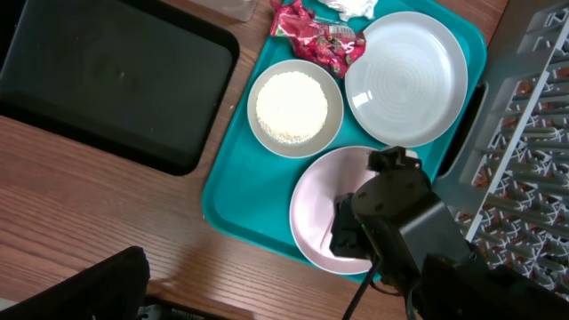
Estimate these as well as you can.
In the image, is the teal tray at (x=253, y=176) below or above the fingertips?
Above
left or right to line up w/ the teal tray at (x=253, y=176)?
Left
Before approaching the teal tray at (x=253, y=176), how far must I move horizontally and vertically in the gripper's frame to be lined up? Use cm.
Left by 4.4 centimeters, down by 12.4 centimeters
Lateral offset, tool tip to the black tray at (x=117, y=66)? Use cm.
Left by 21.3 centimeters
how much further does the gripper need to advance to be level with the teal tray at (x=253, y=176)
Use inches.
11.1 inches
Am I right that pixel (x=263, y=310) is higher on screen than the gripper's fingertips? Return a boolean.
False
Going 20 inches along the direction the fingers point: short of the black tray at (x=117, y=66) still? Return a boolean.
False
